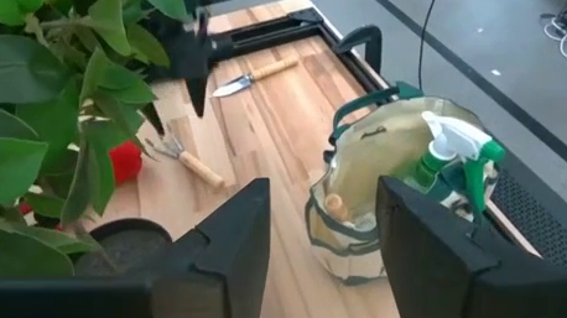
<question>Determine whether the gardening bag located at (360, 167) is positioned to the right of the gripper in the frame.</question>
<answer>yes</answer>
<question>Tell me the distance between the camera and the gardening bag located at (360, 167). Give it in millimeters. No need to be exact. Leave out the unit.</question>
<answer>438</answer>
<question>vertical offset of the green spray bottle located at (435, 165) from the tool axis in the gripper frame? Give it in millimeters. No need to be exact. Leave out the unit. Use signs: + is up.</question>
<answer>-124</answer>
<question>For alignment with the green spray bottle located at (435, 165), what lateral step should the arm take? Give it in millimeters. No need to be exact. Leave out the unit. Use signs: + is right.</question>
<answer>138</answer>
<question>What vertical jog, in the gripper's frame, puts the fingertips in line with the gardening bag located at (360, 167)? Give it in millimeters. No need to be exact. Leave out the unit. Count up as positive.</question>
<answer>-142</answer>
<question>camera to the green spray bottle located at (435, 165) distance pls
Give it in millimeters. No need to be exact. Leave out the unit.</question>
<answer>402</answer>
